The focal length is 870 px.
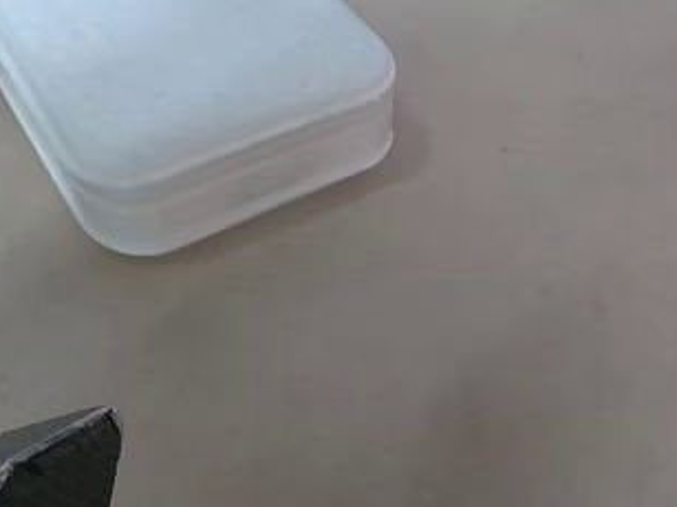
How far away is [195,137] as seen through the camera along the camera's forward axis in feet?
0.503

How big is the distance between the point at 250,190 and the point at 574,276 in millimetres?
63

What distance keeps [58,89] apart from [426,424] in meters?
0.088

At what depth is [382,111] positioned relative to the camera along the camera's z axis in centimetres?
17.1

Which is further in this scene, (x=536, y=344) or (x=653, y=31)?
(x=653, y=31)

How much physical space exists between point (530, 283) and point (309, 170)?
0.047 m

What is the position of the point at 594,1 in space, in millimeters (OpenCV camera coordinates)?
(65, -64, 224)

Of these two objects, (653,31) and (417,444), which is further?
(653,31)

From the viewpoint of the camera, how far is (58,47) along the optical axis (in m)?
0.166

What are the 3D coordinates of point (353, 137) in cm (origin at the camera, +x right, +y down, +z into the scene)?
(0.3, -2.2, 17.1)

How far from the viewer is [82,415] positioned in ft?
0.317

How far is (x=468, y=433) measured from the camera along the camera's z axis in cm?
14.1

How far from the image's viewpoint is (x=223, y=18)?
0.572 ft

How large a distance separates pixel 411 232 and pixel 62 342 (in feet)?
0.223

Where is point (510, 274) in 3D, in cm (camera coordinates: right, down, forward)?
(3.3, 0.4, 16.5)

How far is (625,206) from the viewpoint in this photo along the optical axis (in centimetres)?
17.7

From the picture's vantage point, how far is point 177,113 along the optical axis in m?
0.156

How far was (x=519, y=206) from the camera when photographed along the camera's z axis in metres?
0.176

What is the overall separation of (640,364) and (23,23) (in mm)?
132

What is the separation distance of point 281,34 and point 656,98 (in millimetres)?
88
